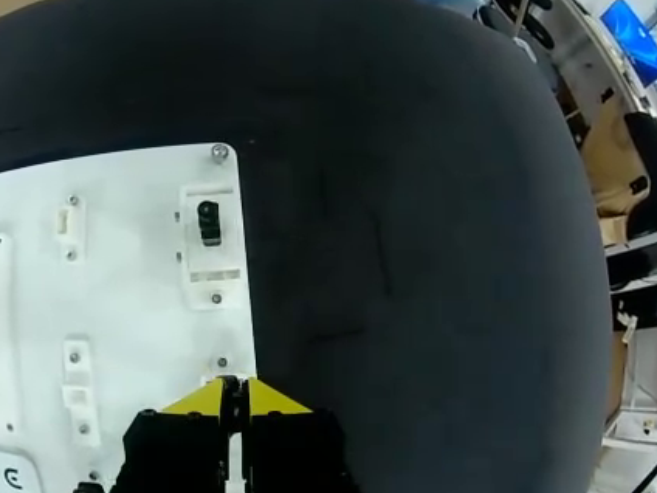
I need to know if pixel (123, 281) is closer than 30 centimeters to the camera.
Yes.
What depth would a depth sensor at the camera report for pixel (488, 261) (centimetres)?
22.3 centimeters.
What's the depth to pixel (271, 65) (centimetres)?
20.4 centimeters.
pixel (476, 286) vs pixel (361, 340), which is further away
Pixel (476, 286).
Measure pixel (488, 261) to pixel (423, 490), straight line. Measure in centimetres.
16.6 centimeters.
Compute the depth of pixel (220, 76) in camera coordinates. Measure in centimetres.
18.9 centimeters.
